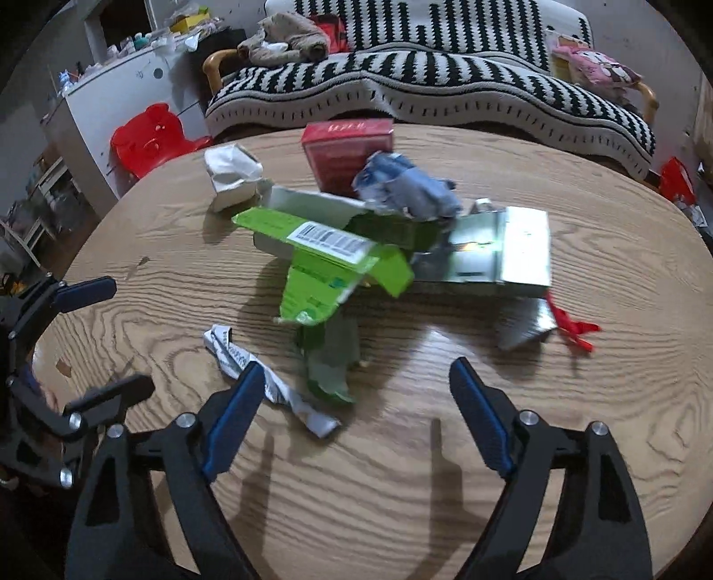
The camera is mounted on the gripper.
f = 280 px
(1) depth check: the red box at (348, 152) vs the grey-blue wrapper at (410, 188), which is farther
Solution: the red box
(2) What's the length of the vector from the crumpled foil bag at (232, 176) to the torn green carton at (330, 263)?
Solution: 180 millimeters
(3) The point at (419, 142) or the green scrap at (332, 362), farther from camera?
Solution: the point at (419, 142)
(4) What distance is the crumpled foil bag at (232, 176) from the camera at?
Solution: 220 millimeters
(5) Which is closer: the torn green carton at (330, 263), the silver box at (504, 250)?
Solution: the torn green carton
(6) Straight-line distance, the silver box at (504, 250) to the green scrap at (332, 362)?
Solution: 111 millimeters
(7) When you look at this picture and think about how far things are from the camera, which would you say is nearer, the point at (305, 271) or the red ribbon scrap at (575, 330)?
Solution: the point at (305, 271)
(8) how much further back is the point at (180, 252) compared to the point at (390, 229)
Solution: 101 millimeters
